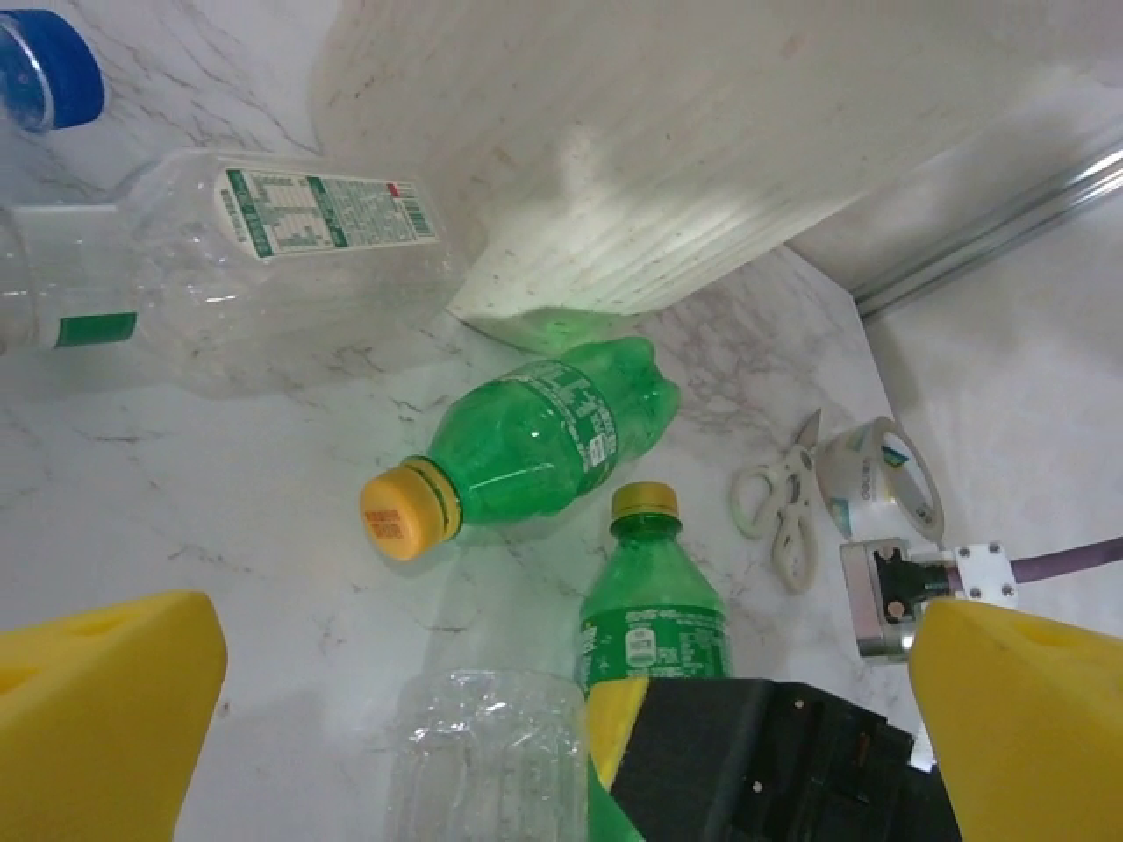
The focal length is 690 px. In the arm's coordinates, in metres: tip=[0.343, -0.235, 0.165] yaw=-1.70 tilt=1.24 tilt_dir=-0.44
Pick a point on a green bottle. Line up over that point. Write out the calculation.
Green bottle: at (532, 439)
Spot straight below the gripper: (198, 748)
Offset right in the picture ≈ 0.066 m
Offset up in the picture ≈ 0.104 m
Picture right, in the arm's axes = (cos(yaw), sin(yaw)) = (cos(-1.70), sin(-1.70)) = (-0.129, -0.992)
Picture up, in the arm's axes = (-sin(yaw), cos(yaw)) = (0.992, -0.129)
Move = offset right × picture right + offset up × picture up = 0.066 × (-0.129, -0.992) + 0.104 × (0.992, -0.129) = (0.095, -0.079) m
Goal = tip + move = (0.343, -0.235) + (0.095, -0.079) = (0.438, -0.314) m
Distance to move = √(0.095² + (-0.079)²) = 0.124 m
Lined up to begin with (within 0.02 m)? 0.124 ≥ 0.02, so no
